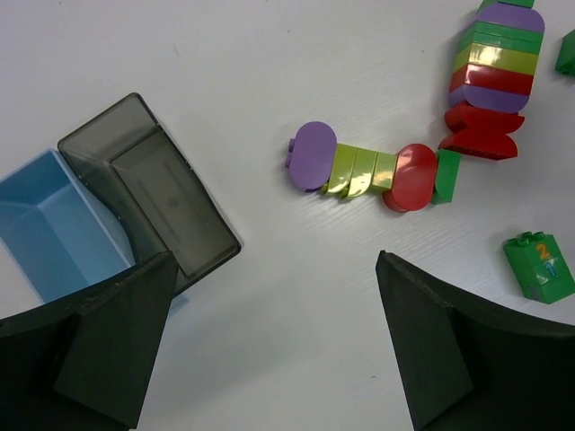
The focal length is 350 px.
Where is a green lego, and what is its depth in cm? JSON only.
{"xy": [540, 267], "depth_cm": 32.3}
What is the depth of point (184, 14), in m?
0.358
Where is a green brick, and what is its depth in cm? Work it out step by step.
Position in the image: (499, 30)
Edges: (466, 29), (543, 35)
Apparent span = √((543 − 466)² + (35 − 29)²) = 77 px
True span ≈ 6.7 cm
Distance from the camera = focal length × true span ÷ apparent span = 350 × 6.7 ÷ 77 = 30.5 cm
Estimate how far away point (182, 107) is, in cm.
35.4
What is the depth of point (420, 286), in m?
0.101
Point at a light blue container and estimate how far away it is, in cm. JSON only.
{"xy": [68, 244], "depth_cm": 34.0}
